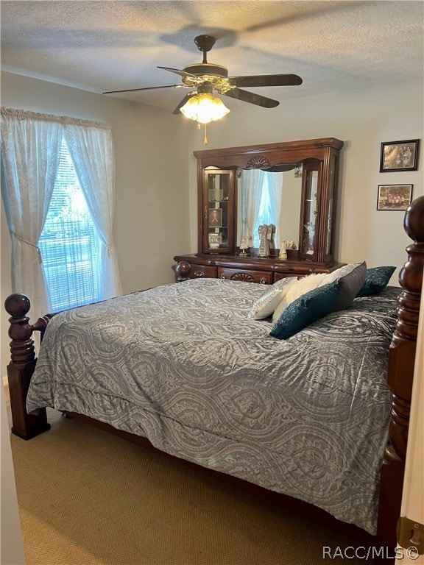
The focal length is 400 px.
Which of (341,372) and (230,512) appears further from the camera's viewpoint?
(230,512)

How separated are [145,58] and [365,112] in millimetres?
2217

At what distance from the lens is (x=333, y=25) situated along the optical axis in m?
2.35

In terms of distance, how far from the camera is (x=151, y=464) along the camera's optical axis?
95.0 inches

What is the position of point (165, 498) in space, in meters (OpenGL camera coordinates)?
(-0.25, -1.15, -2.13)

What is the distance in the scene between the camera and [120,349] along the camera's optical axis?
2186 mm

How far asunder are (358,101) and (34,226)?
3265 millimetres

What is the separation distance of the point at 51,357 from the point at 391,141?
3499mm

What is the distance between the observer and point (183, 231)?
16.8 feet

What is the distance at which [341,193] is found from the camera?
4125 mm

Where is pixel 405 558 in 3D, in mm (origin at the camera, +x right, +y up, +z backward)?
(356, -510, -736)

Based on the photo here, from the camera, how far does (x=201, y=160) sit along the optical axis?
15.0ft

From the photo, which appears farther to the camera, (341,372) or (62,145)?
(62,145)

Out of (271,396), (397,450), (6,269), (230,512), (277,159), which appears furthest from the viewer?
(277,159)

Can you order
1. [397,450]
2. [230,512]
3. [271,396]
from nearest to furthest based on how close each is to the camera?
[397,450]
[271,396]
[230,512]

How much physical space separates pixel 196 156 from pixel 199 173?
192 mm

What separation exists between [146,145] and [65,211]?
132cm

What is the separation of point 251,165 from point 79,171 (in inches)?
69.8

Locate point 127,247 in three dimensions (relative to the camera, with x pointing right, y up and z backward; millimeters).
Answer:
(-932, 387, -4414)

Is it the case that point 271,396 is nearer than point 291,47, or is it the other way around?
point 271,396

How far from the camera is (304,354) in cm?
180

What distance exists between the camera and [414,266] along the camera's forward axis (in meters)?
1.28

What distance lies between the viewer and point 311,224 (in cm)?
418
